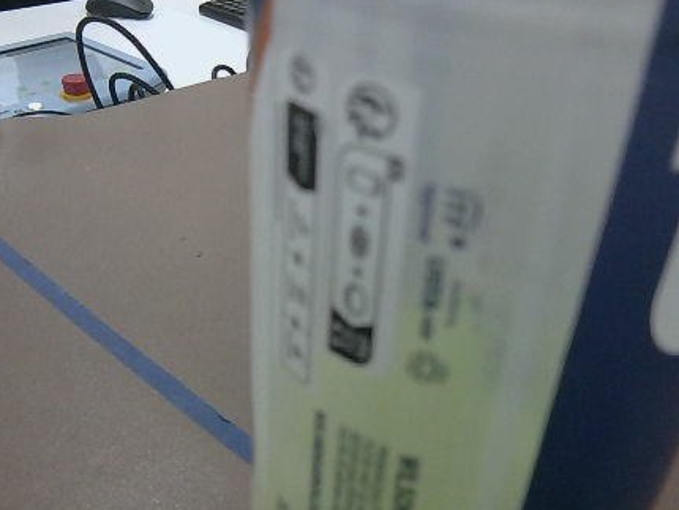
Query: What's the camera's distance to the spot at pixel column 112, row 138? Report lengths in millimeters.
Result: around 516 mm
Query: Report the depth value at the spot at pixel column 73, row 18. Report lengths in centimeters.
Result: around 112.0 cm
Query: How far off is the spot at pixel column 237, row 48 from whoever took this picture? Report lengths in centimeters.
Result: around 104.5 cm
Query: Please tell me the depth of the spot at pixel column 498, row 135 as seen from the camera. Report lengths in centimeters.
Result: around 7.1 cm
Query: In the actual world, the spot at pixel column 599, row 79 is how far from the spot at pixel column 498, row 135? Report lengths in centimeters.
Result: around 1.0 cm
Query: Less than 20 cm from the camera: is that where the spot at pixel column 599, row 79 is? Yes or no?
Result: yes
